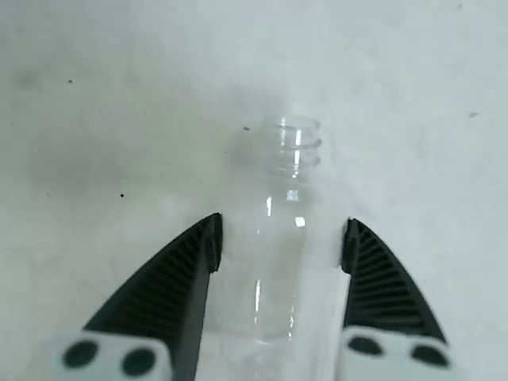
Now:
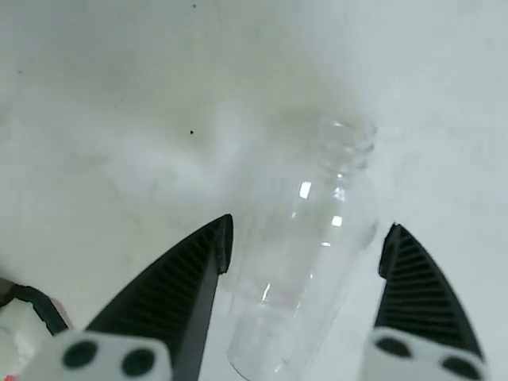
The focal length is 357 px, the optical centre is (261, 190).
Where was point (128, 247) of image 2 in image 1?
hidden
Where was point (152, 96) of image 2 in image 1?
[71, 175]
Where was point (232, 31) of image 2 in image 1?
[113, 84]
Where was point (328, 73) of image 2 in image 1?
[219, 82]
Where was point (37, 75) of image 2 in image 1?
out of view
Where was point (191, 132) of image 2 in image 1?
[122, 195]
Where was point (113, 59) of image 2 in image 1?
[22, 157]
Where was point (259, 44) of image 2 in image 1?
[144, 85]
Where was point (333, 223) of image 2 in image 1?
[298, 224]
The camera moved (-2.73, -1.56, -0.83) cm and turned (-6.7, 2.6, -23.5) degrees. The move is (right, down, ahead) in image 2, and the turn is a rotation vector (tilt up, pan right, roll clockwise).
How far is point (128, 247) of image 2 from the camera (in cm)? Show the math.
Match in image 1: hidden, so can't triangulate
Depth by eye ≈ 18.6 cm
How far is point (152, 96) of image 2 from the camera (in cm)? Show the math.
Match in image 1: (71, 175)
Lens distortion: small
Without the rotation = (71, 175) rotated by (6.7, -2.6, 23.5) degrees = (77, 51)
Parallax in x = 77 − 152 = -75 px
Pixels from centre = 77 − 261 = -184 px
Depth = (focal length × move right − pixels from centre × move ahead) / parallax = (357 × (-2.73) − (-184) × (-0.83)) / (-75) = (-974.61 − 152.72) / (-75) = -1127.33 / (-75) = 15.0 cm
